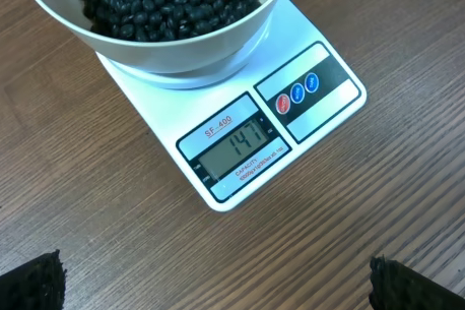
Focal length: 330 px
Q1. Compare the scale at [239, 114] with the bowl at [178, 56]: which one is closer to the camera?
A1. That's the bowl.

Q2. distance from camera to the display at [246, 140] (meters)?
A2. Roughly 0.242 meters from the viewpoint.

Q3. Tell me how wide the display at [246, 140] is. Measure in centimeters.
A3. 2.0 centimeters or so.

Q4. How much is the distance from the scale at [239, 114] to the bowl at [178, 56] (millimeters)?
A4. 77 millimeters

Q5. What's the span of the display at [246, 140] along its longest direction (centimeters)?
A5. Best guess, 5.1 centimeters.

